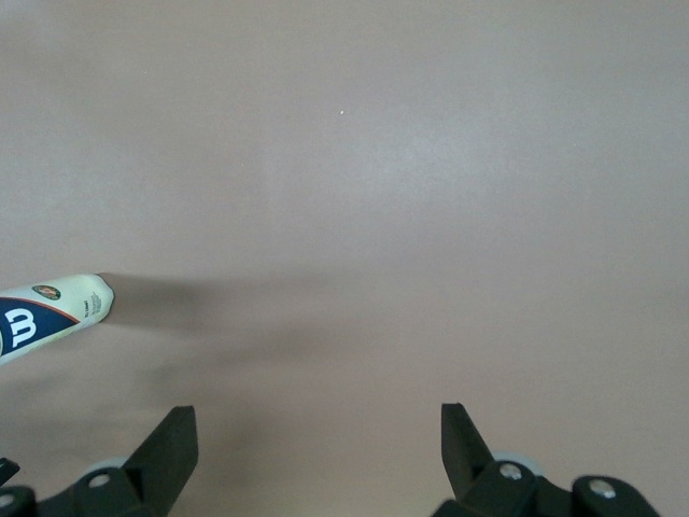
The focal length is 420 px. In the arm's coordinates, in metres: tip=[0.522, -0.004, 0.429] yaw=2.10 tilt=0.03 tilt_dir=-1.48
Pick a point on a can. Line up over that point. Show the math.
Can: pixel (48, 307)
Going straight down, the gripper lands at: (343, 270)
Gap right in the picture ≈ -0.327 m
Gap up in the picture ≈ -0.020 m
Picture right, in the arm's axes = (cos(yaw), sin(yaw)) = (cos(2.10), sin(2.10)) = (-0.505, 0.863)
Picture up, in the arm's axes = (-sin(yaw), cos(yaw)) = (-0.863, -0.505)
Move = gap right · picture right + gap up · picture up = -0.327 · (-0.505, 0.863) + (-0.020) · (-0.863, -0.505) = (0.182, -0.272) m
New position = tip + move = (0.522, -0.004) + (0.182, -0.272) = (0.704, -0.276) m
Distance to move = √(0.182² + (-0.272)²) = 0.327 m
Lined up to begin with (within 0.02 m)? 0.327 ≥ 0.02, so no
